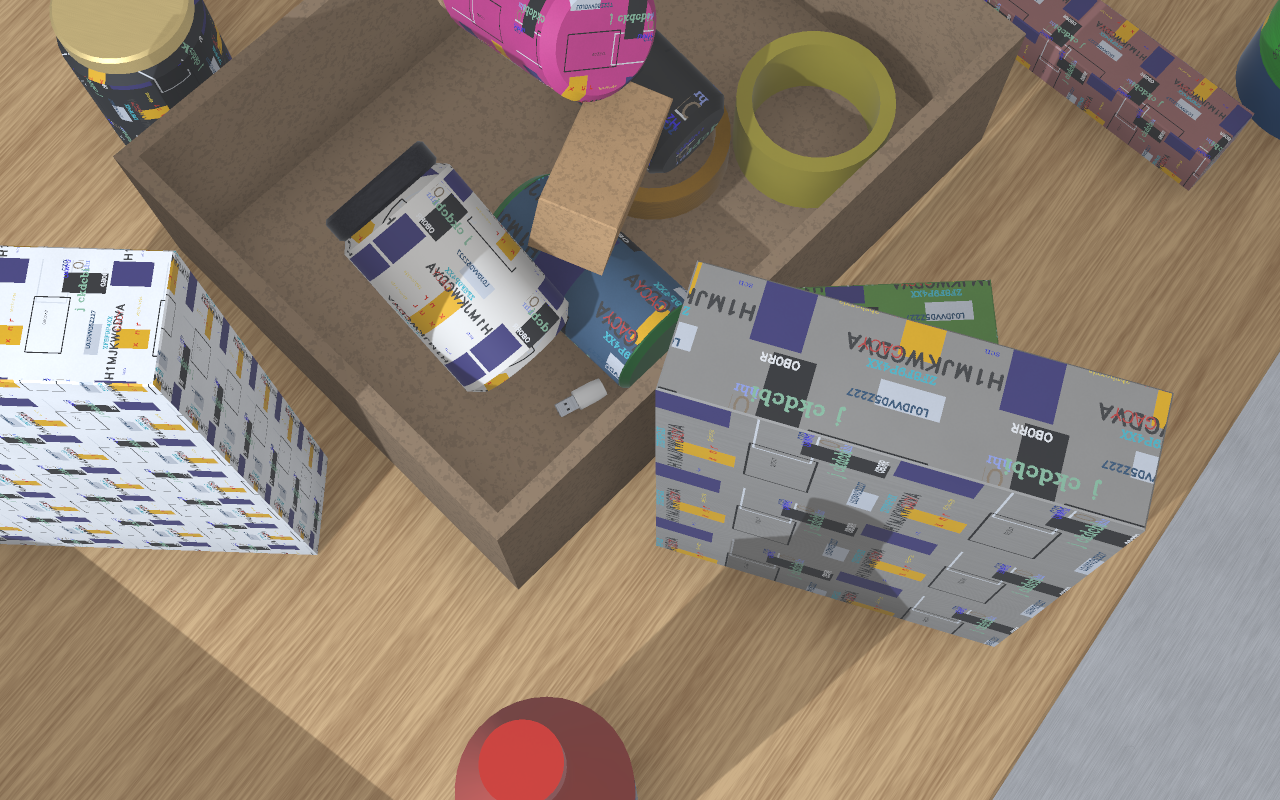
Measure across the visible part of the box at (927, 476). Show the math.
Real size ≈ 19.6 cm
Opposite edges: (656, 400), (1138, 535)
Size in the image = √((1138 − 656)² + (535 − 400)²) = 501 px
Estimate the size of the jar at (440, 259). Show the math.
Real size ≈ 12.3 cm
Opposite edges: (372, 180), (528, 361)
Size in the image = √((528 − 372)² + (361 − 180)²) = 239 px
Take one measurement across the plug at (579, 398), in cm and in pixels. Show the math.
Real size ≈ 3.0 cm
Opposite edges: (557, 410), (603, 386)
Size in the image = √((603 − 557)² + (410 − 386)²) = 52 px
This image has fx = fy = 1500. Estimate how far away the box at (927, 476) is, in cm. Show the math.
Distance = focal length × real size / size in the image = 1500 × 19.6 / 501 = 58.7 cm
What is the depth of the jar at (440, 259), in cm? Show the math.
Distance = focal length × real size / size in the image = 1500 × 12.3 / 239 = 77.2 cm
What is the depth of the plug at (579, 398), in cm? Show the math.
Distance = focal length × real size / size in the image = 1500 × 3.0 / 52 = 86.5 cm
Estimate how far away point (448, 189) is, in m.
0.785
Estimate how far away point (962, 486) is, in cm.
59.5
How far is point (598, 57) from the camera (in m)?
0.774
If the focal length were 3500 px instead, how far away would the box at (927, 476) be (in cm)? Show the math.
Distance = focal length × real size / size in the image = 3500 × 19.6 / 501 = 136.9 cm
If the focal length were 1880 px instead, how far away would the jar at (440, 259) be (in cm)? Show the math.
Distance = focal length × real size / size in the image = 1880 × 12.3 / 239 = 96.8 cm
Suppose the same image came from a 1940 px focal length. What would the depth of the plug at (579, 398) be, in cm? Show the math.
Distance = focal length × real size / size in the image = 1940 × 3.0 / 52 = 111.9 cm
